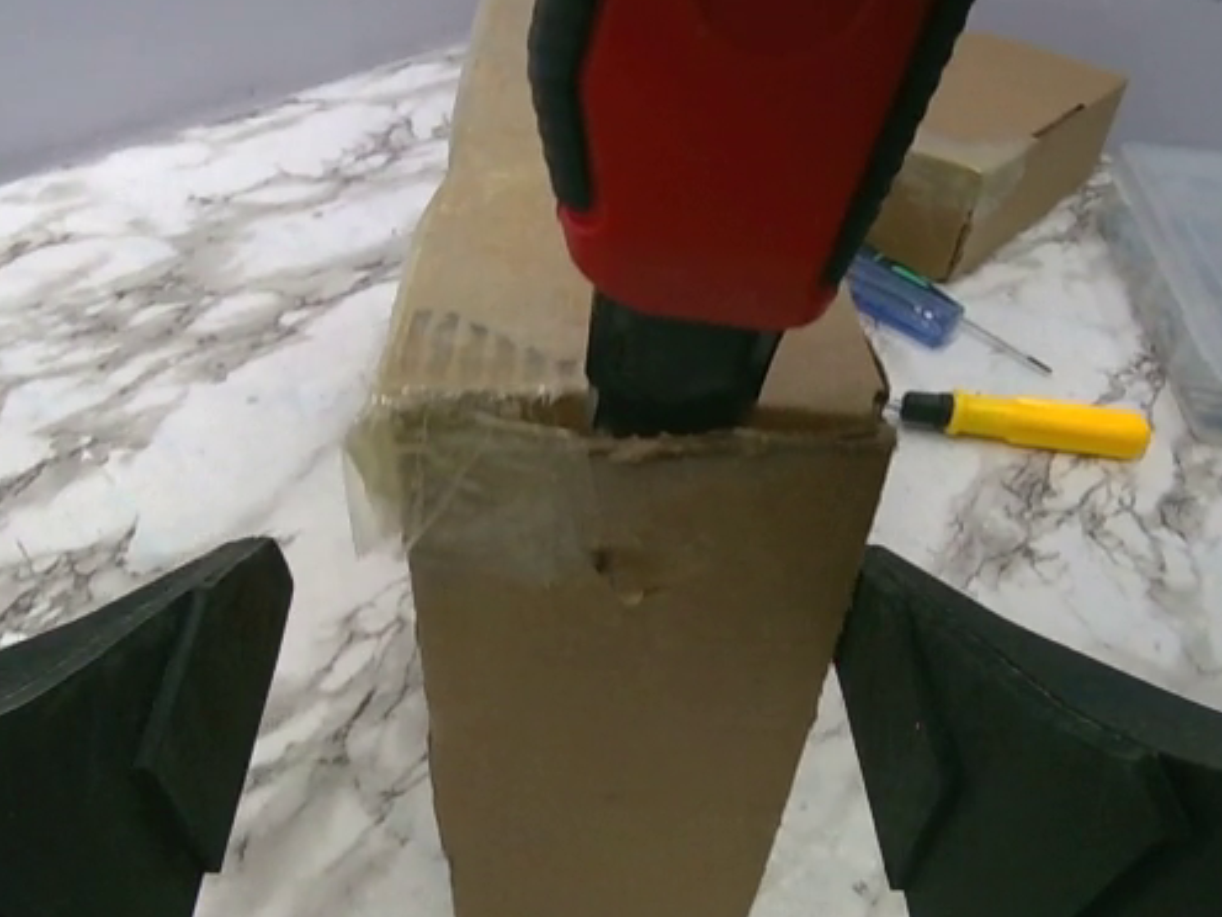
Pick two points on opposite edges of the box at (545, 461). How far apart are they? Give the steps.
Physical size ≈ 6.5 cm
Edge pixels: (371, 409), (857, 554)
Size in the image = sqrt((857 - 371)^2 + (554 - 409)^2) = 507 px
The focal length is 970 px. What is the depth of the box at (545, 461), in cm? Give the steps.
Depth = focal length * physical size / size in the image = 970 * 6.5 / 507 = 12.4 cm
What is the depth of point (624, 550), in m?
0.125
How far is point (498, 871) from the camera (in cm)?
18.4
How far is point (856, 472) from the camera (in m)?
0.117
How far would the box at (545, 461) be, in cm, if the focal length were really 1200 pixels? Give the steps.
Depth = focal length * physical size / size in the image = 1200 * 6.5 / 507 = 15.4 cm
